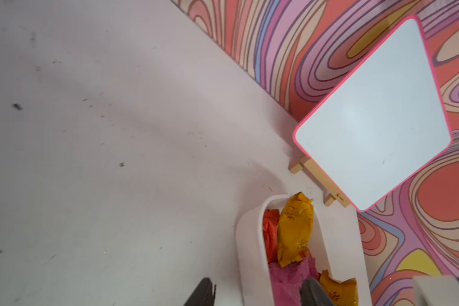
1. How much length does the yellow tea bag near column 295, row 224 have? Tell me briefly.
10.1 centimetres or so.
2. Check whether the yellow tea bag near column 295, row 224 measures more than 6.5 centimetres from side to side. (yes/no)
No
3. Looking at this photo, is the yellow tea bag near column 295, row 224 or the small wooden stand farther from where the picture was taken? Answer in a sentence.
The small wooden stand sits farther back.
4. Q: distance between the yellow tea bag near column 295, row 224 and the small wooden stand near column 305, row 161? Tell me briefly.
Roughly 15.0 centimetres in a straight line.
